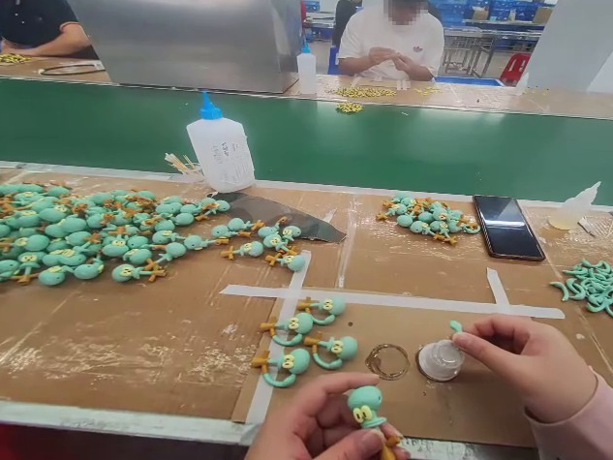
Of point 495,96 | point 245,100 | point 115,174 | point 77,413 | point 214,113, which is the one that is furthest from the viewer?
point 245,100

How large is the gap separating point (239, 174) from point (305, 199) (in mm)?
122

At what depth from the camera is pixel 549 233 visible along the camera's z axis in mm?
432

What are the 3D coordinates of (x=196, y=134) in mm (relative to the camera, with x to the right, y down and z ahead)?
(-161, -189, 471)

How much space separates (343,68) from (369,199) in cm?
127.5

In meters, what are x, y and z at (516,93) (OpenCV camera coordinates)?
(0.833, -0.723, 1.009)

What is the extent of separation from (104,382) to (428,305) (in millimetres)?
327

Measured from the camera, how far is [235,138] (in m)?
0.48

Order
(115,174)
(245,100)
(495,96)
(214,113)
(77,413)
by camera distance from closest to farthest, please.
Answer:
(77,413)
(214,113)
(115,174)
(495,96)
(245,100)

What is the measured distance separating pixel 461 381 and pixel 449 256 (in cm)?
19.2

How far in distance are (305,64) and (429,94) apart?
0.48 metres

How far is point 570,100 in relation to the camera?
0.95 m

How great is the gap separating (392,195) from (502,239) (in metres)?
0.20

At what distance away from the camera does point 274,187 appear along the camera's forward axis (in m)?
0.56

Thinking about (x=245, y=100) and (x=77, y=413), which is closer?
(x=77, y=413)

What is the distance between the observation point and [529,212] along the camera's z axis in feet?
1.54

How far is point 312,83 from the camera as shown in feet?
3.25

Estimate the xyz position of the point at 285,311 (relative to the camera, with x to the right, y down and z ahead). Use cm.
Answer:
(-2.0, 11.7, 37.6)

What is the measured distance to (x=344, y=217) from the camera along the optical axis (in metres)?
0.49

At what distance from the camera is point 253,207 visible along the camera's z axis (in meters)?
0.52

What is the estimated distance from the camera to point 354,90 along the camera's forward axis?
1002 mm
